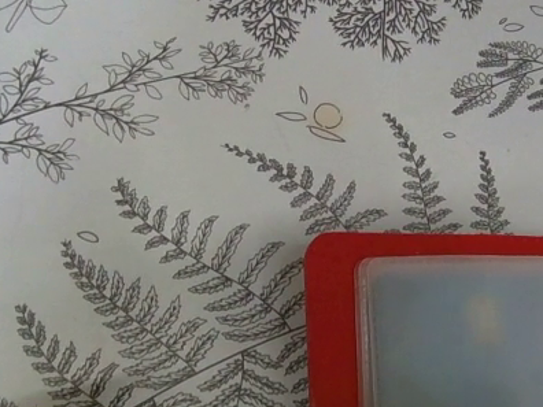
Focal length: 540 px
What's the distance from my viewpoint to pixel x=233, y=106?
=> 143 millimetres
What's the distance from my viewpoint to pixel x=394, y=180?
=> 140 millimetres
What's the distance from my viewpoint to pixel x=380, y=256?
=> 126 millimetres
